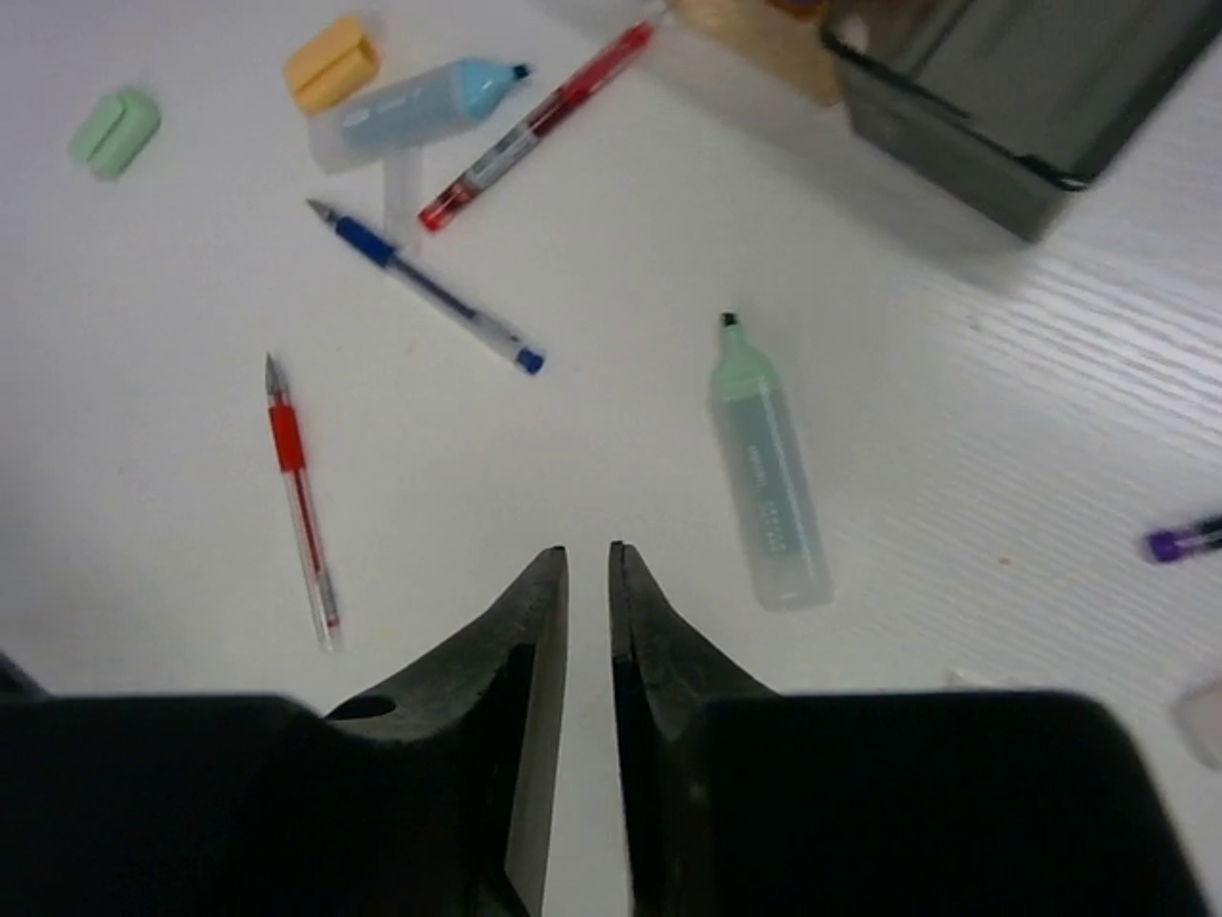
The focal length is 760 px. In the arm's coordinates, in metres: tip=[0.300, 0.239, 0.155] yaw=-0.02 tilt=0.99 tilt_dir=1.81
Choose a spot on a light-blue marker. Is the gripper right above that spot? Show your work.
Light-blue marker: at (411, 107)
Spot straight below the gripper: (733, 540)
Error right in the image ~ -0.120 m
Error up in the image ~ 0.173 m
Image right, in the arm's axes = (cos(yaw), sin(yaw)) = (cos(-0.02), sin(-0.02)) = (1.000, -0.020)
Image up, in the arm's axes = (-sin(yaw), cos(yaw)) = (0.020, 1.000)
Move = error right * image right + error up * image up = -0.120 * (1.000, -0.020) + 0.173 * (0.020, 1.000) = (-0.117, 0.175) m
Target = tip + move = (0.300, 0.239) + (-0.117, 0.175) = (0.183, 0.414) m
Length of the move = sqrt((-0.117)**2 + 0.175**2) = 0.211 m
Lined up (within 0.02 m)? 0.211 >= 0.02, so no
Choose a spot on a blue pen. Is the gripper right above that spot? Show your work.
Blue pen: at (430, 291)
Spot straight below the gripper: (733, 540)
Error right in the image ~ -0.122 m
Error up in the image ~ 0.102 m
Image right, in the arm's axes = (cos(yaw), sin(yaw)) = (cos(-0.02), sin(-0.02)) = (1.000, -0.020)
Image up, in the arm's axes = (-sin(yaw), cos(yaw)) = (0.020, 1.000)
Move = error right * image right + error up * image up = -0.122 * (1.000, -0.020) + 0.102 * (0.020, 1.000) = (-0.120, 0.104) m
Target = tip + move = (0.300, 0.239) + (-0.120, 0.104) = (0.180, 0.343) m
Length of the move = sqrt((-0.120)**2 + 0.104**2) = 0.159 m
Lined up (within 0.02 m)? 0.159 >= 0.02, so no
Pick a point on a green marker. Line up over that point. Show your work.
Green marker: at (768, 465)
Spot straight below the gripper: (733, 540)
Error right in the image ~ 0.015 m
Error up in the image ~ 0.025 m
Image right, in the arm's axes = (cos(yaw), sin(yaw)) = (cos(-0.02), sin(-0.02)) = (1.000, -0.020)
Image up, in the arm's axes = (-sin(yaw), cos(yaw)) = (0.020, 1.000)
Move = error right * image right + error up * image up = 0.015 * (1.000, -0.020) + 0.025 * (0.020, 1.000) = (0.015, 0.025) m
Target = tip + move = (0.300, 0.239) + (0.015, 0.025) = (0.315, 0.264) m
Length of the move = sqrt(0.015**2 + 0.025**2) = 0.029 m
Already lined up (within 0.02 m)? 0.029 >= 0.02, so no
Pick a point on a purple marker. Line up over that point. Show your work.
Purple marker: at (1184, 541)
Spot straight below the gripper: (733, 540)
Error right in the image ~ 0.133 m
Error up in the image ~ 0.001 m
Image right, in the arm's axes = (cos(yaw), sin(yaw)) = (cos(-0.02), sin(-0.02)) = (1.000, -0.020)
Image up, in the arm's axes = (-sin(yaw), cos(yaw)) = (0.020, 1.000)
Move = error right * image right + error up * image up = 0.133 * (1.000, -0.020) + 0.001 * (0.020, 1.000) = (0.133, -0.002) m
Target = tip + move = (0.300, 0.239) + (0.133, -0.002) = (0.433, 0.237) m
Length of the move = sqrt(0.133**2 + (-0.002)**2) = 0.133 m
Already lined up (within 0.02 m)? 0.133 >= 0.02, so no
